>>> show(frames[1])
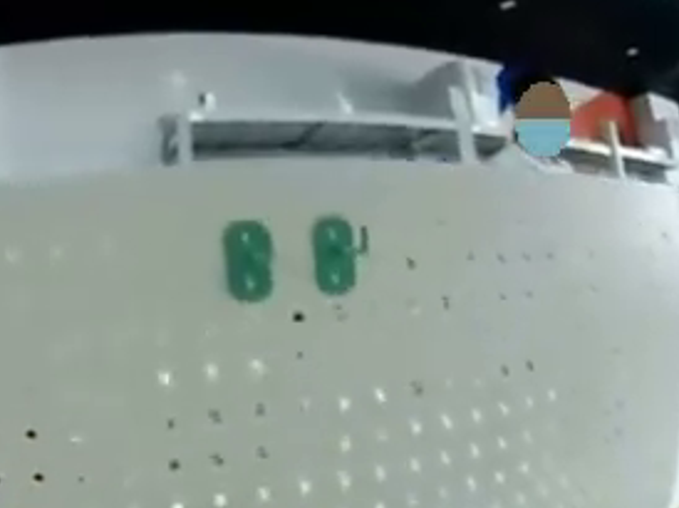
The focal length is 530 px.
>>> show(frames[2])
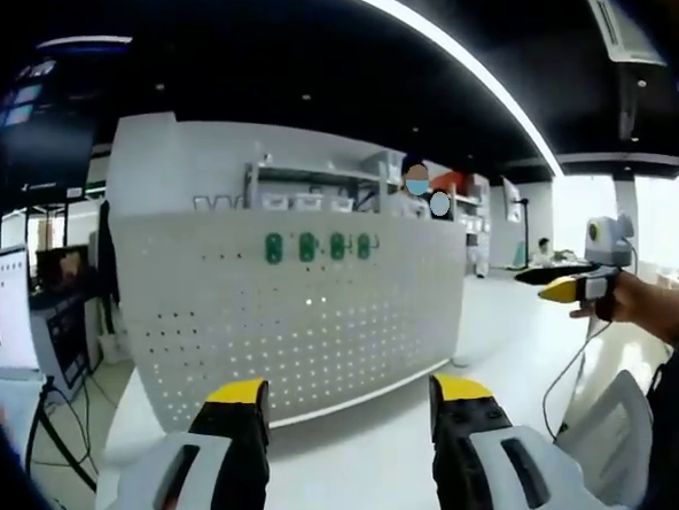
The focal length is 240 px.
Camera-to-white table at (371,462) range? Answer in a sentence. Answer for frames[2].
Measured from the camera, the white table at (371,462) is 0.27 metres away.
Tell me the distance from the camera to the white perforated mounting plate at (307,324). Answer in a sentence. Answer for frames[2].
Seen from the camera, the white perforated mounting plate at (307,324) lies at a depth of 0.38 metres.
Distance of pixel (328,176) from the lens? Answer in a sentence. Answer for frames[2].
Pixel (328,176) lies at roughly 2.71 metres from the camera.
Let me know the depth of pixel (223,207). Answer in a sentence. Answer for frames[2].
The range from the camera to pixel (223,207) is 2.51 metres.
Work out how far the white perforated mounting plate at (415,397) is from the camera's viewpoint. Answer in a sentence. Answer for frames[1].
The z-distance from the camera to the white perforated mounting plate at (415,397) is 0.33 metres.
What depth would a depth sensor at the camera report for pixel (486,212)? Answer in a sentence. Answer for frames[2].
Pixel (486,212) appears at a camera distance of 4.32 metres.
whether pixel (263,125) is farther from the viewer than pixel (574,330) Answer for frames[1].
yep
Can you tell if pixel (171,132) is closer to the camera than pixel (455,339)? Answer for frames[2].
nope
